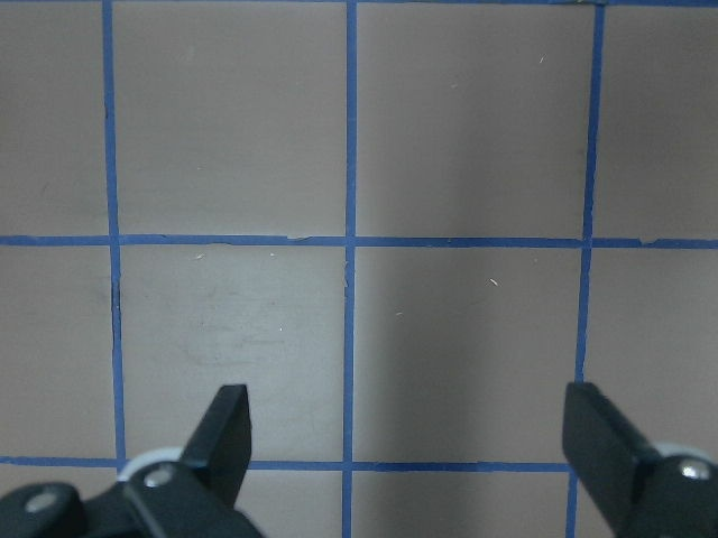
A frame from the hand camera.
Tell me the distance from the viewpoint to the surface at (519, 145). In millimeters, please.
530
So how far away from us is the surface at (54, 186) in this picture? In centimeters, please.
53.3
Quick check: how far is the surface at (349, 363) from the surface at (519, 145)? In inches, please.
11.2
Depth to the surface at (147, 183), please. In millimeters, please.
533
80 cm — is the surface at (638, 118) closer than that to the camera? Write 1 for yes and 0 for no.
1
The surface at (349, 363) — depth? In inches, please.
21.6
